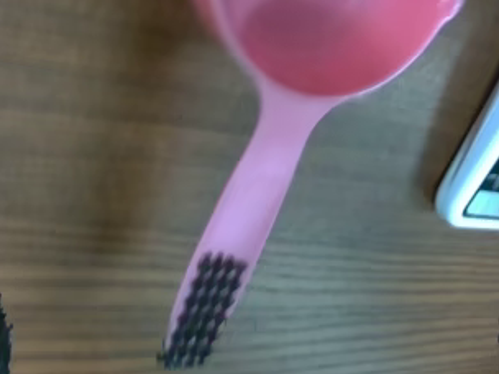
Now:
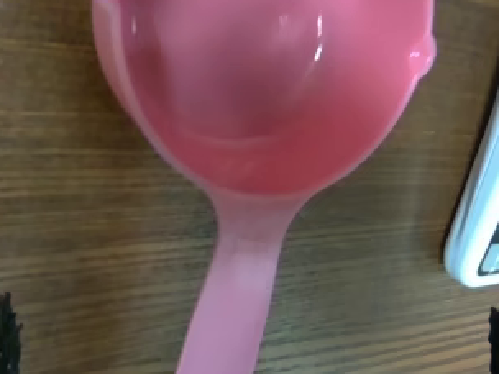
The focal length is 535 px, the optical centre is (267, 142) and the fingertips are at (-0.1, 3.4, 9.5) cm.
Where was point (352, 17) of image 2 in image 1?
out of view
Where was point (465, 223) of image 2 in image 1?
[460, 168]
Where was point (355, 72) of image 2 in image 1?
[390, 9]
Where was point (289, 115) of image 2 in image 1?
[329, 34]
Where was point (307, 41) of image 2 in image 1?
out of view
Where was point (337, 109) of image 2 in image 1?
[370, 37]
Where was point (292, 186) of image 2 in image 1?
[324, 90]
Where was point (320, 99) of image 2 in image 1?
[357, 26]
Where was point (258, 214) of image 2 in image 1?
[293, 106]
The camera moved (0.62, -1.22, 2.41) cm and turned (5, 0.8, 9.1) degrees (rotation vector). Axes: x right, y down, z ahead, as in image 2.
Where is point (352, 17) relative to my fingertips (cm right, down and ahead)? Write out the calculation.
Same point in image 1: out of view, so can't triangulate
Depth by eye ≈ 13.2 cm
Right of the camera = (x - centre x) * depth / focal length = (352 - 267) * 13.2 / 535 = 2.1 cm
Down from the camera = (y - centre y) * depth / focal length = (17 - 142) * 13.2 / 535 = -3.1 cm
From the fingertips = (right, down, depth) - fingertips = (2.1, -3.1, 13.2) - (-0.1, 3.4, 9.5) = (2.2, -6.5, 3.7) cm
If I closed now, would that point be between the fingertips? no
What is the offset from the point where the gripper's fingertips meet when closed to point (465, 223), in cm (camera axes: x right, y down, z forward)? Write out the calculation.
Same point in image 1: (460, 168)
Lens distortion: small
With the camera's turn undone = (460, 168) rotated by (-5, -0.8, -9.1) degrees = (458, 184)
Parallax in y = 184 - 223 = -39 px
Pixels from centre = 184 - 142 = 42 px
Depth = (focal length * move down - pixels from centre * move ahead) / parallax = (535 * (-1.22) - 42 * 2.41) / (-39) = (-652.7 - 101.22) / (-39) = -753.92 / (-39) = 19.3 cm
Right of the camera = (x - centre x) * depth / focal length = (465 - 267) * 19.3 / 535 = 7.1 cm
Down from the camera = (y - centre y) * depth / focal length = (223 - 142) * 19.3 / 535 = 2.9 cm
From the fingertips = (right, down, depth) - fingertips = (7.1, 2.9, 19.3) - (-0.1, 3.4, 9.5) = (7.2, -0.5, 9.8) cm
If I closed now, would that point be between the fingertips? no
